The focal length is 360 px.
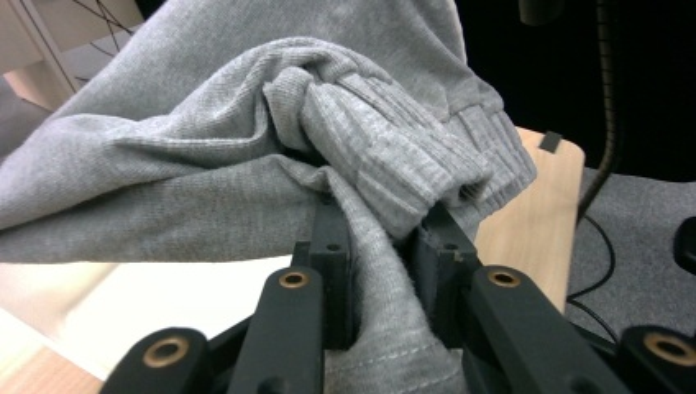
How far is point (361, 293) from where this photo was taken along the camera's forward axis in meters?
0.084

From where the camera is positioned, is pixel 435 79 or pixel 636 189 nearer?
pixel 435 79

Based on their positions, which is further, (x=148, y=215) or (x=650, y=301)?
(x=650, y=301)

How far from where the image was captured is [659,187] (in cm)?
133.6

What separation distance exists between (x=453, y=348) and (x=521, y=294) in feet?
0.075

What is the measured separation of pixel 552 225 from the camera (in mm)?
375

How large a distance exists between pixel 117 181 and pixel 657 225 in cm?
158.3

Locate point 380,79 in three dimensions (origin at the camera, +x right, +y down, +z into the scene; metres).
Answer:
(0.010, -0.038, 0.114)

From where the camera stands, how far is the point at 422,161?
0.093 meters

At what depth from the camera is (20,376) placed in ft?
0.865

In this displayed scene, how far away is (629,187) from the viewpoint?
4.368 ft

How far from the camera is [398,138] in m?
0.094

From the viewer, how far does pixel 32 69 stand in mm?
1638

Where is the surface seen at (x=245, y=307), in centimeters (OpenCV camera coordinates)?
(-8.8, 9.5, 30.4)

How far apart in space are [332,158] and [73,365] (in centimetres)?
30.1

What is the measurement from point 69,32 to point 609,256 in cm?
217.1

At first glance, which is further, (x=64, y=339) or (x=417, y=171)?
(x=64, y=339)
